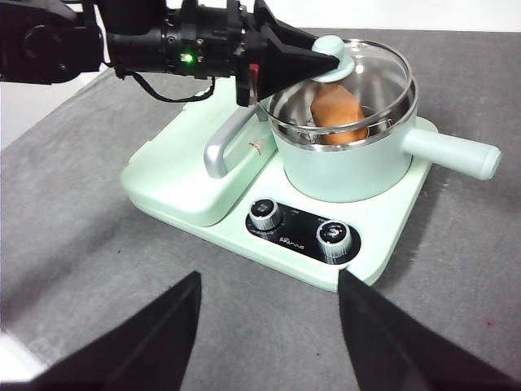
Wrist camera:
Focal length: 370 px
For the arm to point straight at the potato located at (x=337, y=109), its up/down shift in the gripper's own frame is 1.6 centimetres up.
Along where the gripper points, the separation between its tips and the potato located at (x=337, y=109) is 28.3 centimetres.
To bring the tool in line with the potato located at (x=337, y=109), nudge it right.
